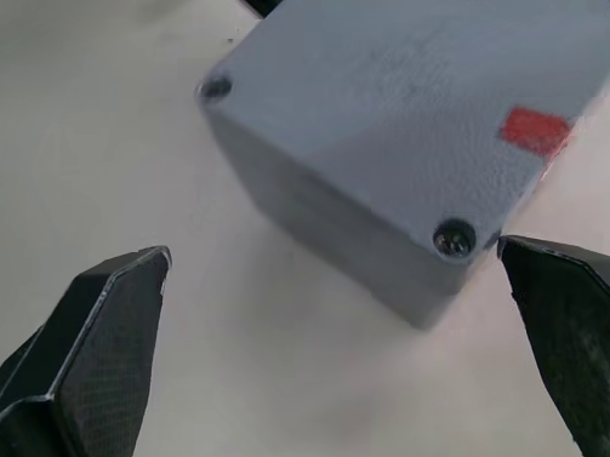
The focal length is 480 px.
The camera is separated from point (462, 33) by 11.4 cm.
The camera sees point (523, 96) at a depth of 10.4 cm.
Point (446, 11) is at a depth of 11.7 cm.
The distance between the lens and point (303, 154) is 10.6 cm.
